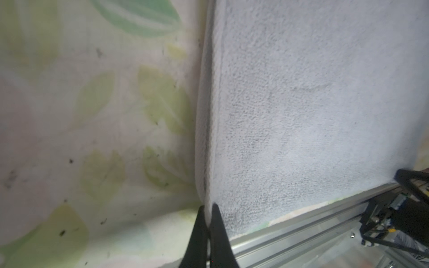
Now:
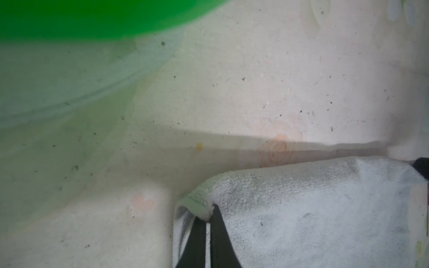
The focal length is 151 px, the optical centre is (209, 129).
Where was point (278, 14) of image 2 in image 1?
out of view
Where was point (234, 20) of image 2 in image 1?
out of view
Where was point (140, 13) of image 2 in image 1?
out of view
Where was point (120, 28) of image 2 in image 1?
out of view
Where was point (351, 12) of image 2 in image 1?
out of view
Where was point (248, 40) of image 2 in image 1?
out of view
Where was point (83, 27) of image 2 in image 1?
out of view
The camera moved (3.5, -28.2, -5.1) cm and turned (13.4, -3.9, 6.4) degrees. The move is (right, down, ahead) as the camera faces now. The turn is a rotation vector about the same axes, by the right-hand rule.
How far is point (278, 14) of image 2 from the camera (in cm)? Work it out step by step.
Match in image 1: out of view, so can't triangulate
Depth ≈ 14.7 cm
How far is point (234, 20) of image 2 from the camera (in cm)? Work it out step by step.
Match in image 1: out of view, so can't triangulate
Depth ≈ 13.1 cm
